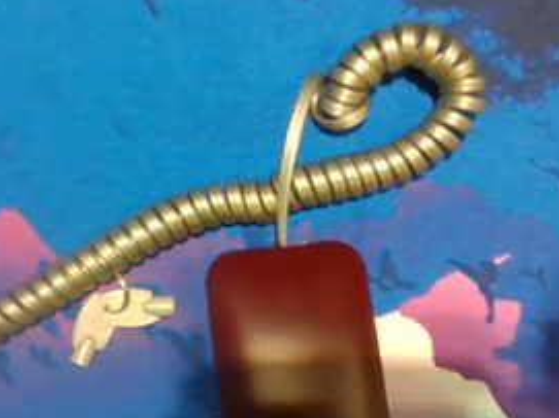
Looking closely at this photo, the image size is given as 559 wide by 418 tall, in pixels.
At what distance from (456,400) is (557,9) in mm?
127

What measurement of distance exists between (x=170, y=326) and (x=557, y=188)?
0.13m

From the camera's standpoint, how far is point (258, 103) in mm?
293

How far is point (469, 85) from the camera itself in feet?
0.93

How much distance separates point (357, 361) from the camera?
27.0 cm

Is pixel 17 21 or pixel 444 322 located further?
pixel 444 322

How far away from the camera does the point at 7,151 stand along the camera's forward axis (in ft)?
0.92

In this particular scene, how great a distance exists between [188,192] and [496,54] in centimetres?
10.6

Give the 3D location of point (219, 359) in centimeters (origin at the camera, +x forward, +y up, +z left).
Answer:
(27.4, -4.4, 1.8)

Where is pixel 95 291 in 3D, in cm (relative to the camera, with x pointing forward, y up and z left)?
(28.4, -2.6, 5.7)

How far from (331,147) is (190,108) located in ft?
0.15

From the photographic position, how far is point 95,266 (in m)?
0.28

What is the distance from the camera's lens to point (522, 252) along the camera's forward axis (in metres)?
0.31

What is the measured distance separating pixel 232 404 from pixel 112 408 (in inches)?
1.67

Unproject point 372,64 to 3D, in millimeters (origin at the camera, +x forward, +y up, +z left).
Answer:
(281, 42, -27)

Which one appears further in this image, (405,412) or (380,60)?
(405,412)

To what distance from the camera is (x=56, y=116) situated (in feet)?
0.93

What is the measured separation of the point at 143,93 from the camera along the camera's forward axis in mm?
287

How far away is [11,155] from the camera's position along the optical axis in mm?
281

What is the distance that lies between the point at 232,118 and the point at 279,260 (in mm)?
49
